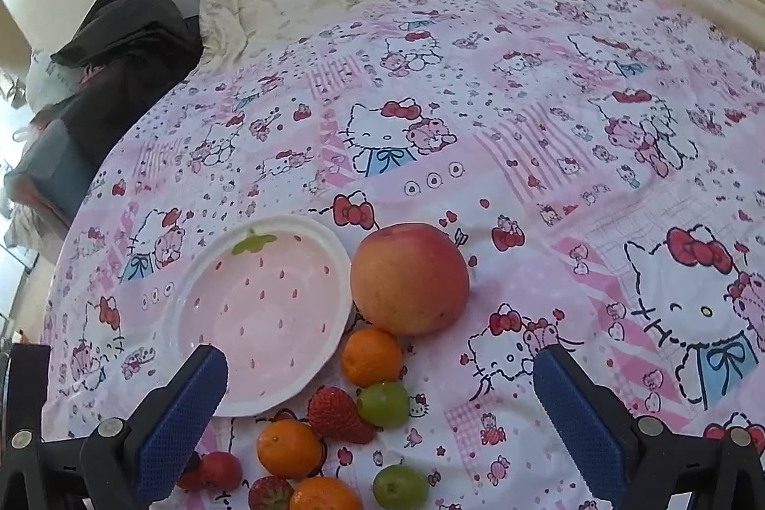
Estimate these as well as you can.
### Let's figure out how wide the large apple near (x=410, y=272) is. Answer in cm.
8.0 centimetres.

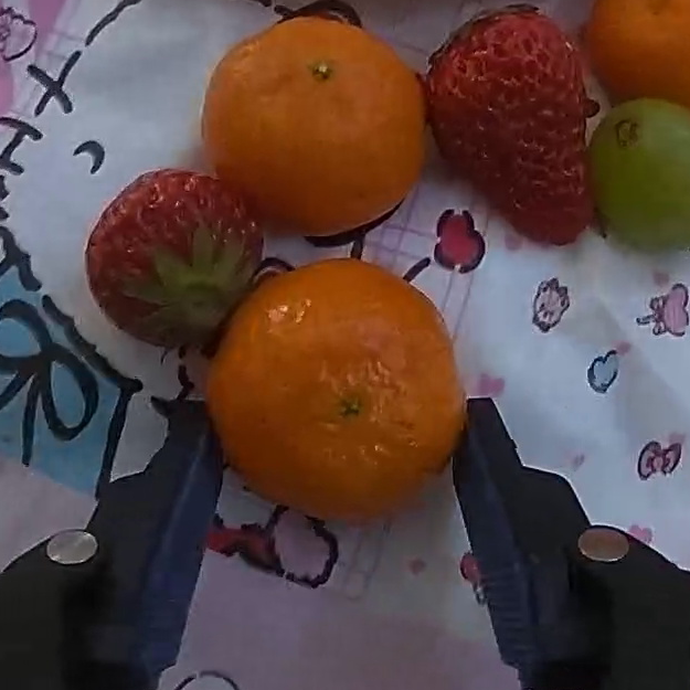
### Let's figure out how wide the mandarin near (x=337, y=391) is. Answer in cm.
4.0 centimetres.

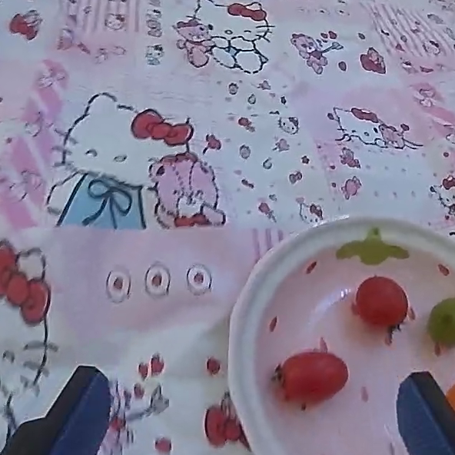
### Let's figure out how wide the small red tomato near (x=310, y=376) is. Answer in cm.
3.5 centimetres.

